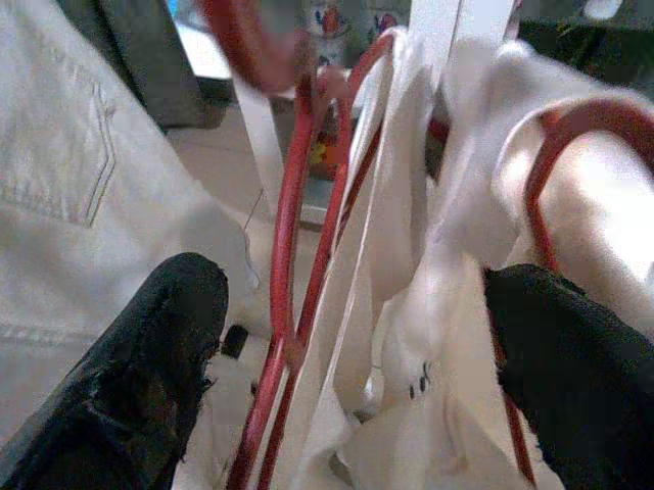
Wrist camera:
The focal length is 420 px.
- Estimate depth: pixel <552, 419>. Roughly is fine.
- 76 mm
- Pixel <202, 307> and pixel <139, 361>: which one is nearer to the camera?
- Pixel <139, 361>
- Straight-line distance, pixel <155, 313> to pixel <560, 419>? Roughly is fine.
- 74 mm
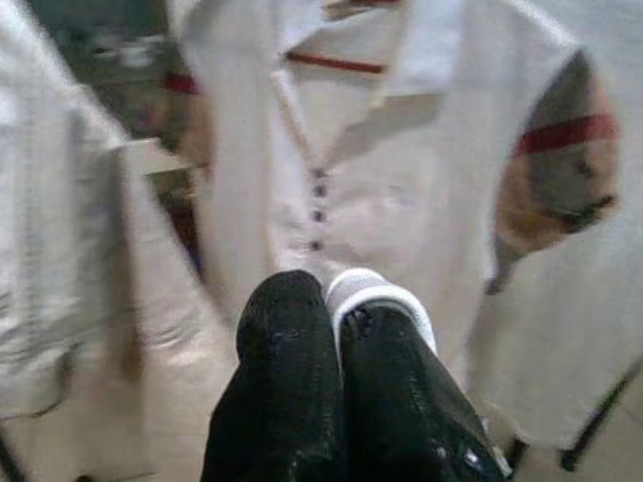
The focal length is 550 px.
- Estimate depth: pixel <310, 198>. Roughly is fine.
- 498 mm
- Pixel <215, 123> and pixel <525, 19>: which one is nearer to the camera?
- Pixel <525, 19>
- Straight-line distance, pixel <310, 198> to pixel <561, 381>? Roughly is fine.
- 386 mm
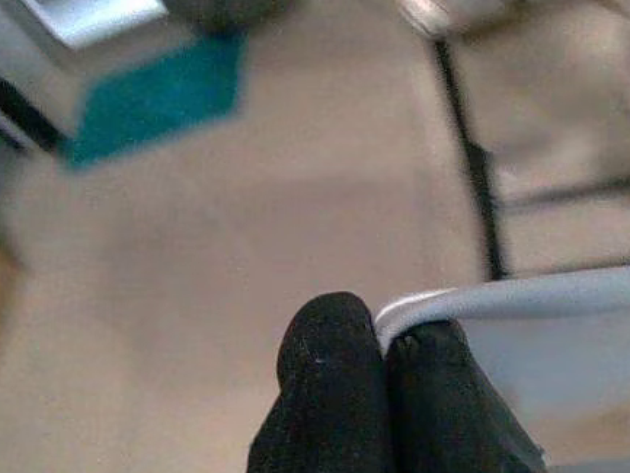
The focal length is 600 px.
- Estimate depth: pixel <448, 361>. Roughly is fine.
- 73 mm
- Pixel <480, 389> and pixel <560, 237>: which one is nearer to the camera?
- Pixel <480, 389>
- Straight-line distance, pixel <448, 361> to pixel <428, 450>? Roughly is fine.
- 14 mm
